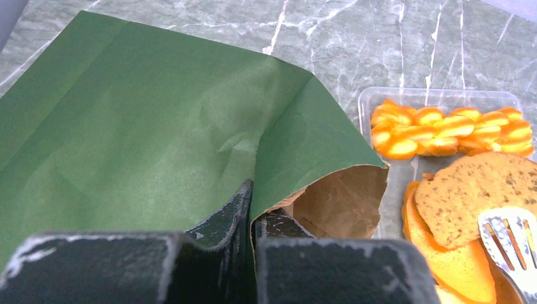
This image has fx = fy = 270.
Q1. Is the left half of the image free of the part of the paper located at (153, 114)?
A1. no

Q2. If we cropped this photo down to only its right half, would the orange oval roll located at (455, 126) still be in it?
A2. yes

